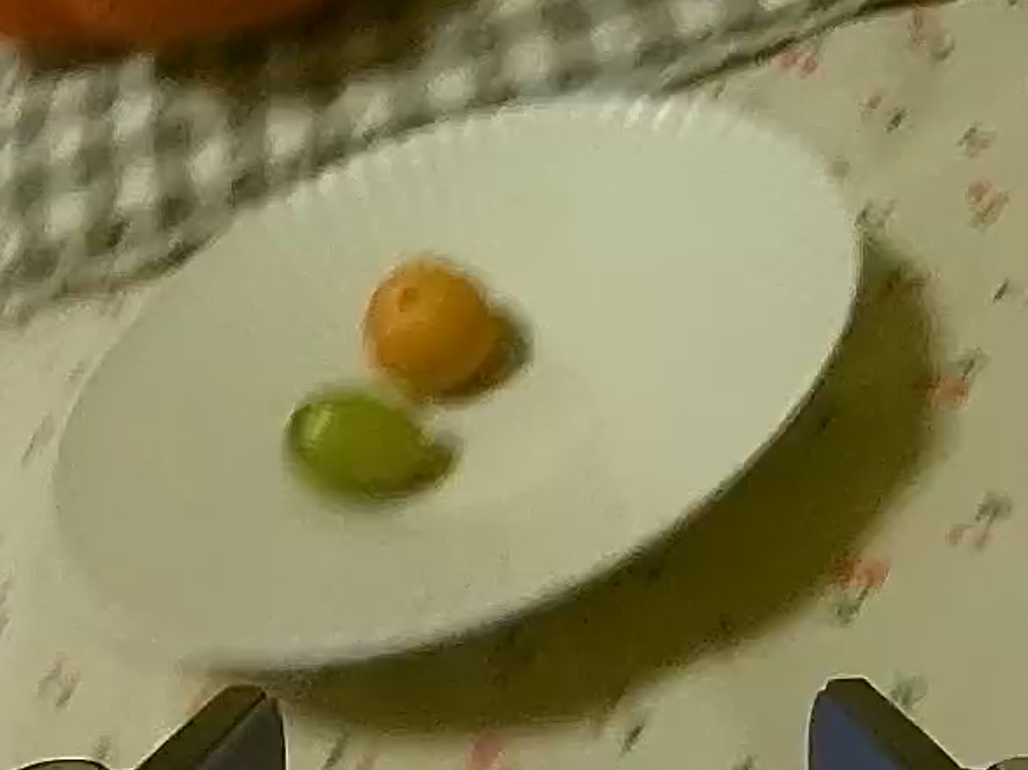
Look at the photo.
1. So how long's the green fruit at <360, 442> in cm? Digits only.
4
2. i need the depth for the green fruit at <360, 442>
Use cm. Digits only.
33
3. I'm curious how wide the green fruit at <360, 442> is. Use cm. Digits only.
3
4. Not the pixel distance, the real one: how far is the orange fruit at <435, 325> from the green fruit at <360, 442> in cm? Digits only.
4
